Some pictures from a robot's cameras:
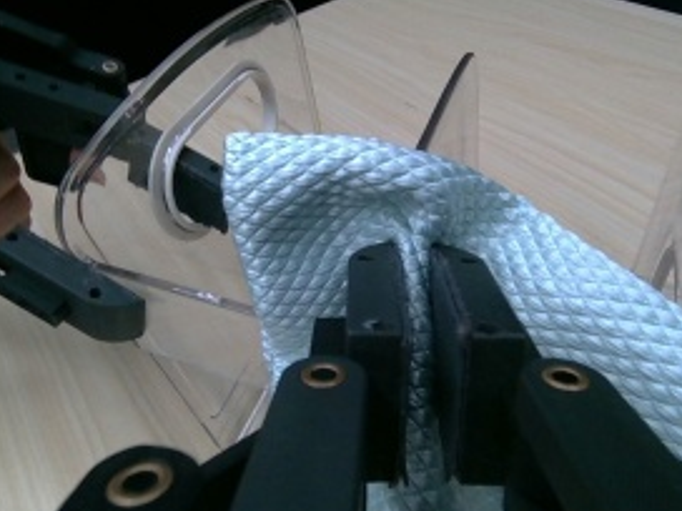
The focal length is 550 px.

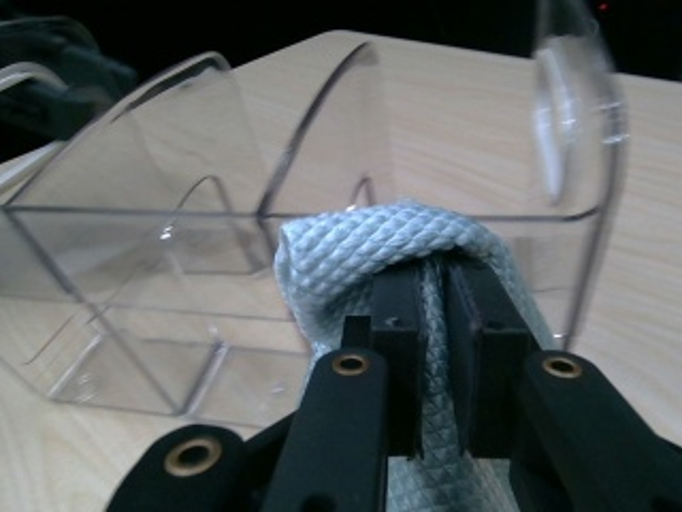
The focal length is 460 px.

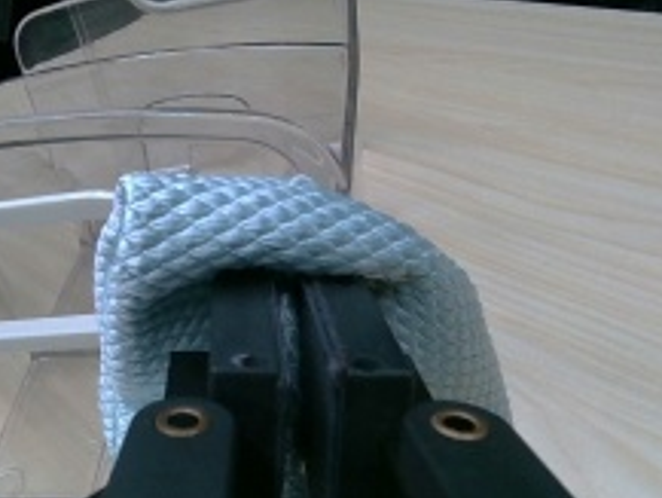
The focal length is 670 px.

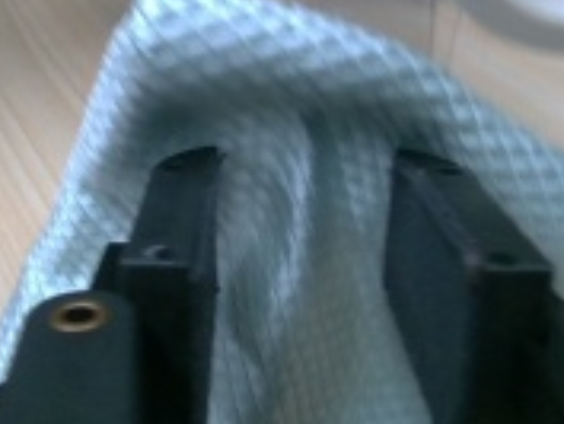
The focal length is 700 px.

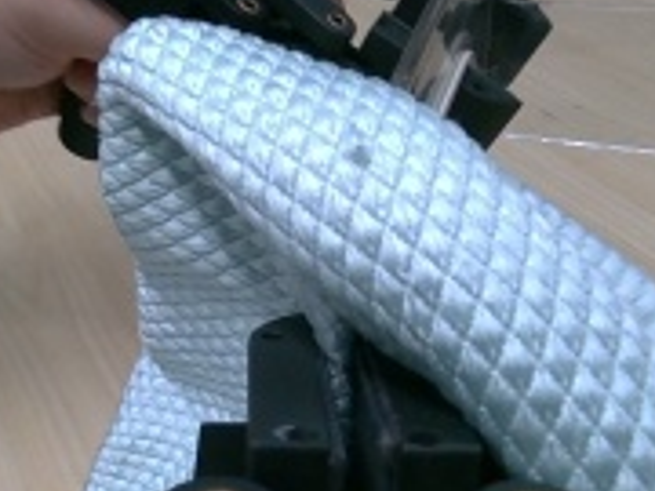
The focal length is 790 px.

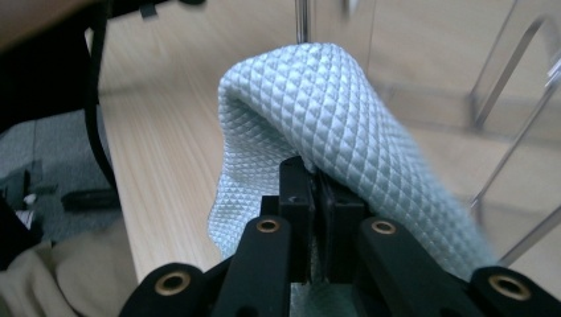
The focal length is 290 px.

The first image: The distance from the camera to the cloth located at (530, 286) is 99 mm.
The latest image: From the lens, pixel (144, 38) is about 345 mm away.
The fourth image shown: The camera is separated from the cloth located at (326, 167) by 99 mm.
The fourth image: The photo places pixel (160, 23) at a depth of 85 mm.
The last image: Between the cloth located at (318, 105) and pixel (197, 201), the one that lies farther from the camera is pixel (197, 201).
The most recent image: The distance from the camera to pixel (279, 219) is 71 mm.
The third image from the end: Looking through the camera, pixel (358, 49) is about 89 mm away.
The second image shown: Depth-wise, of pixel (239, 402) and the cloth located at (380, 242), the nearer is the cloth located at (380, 242).
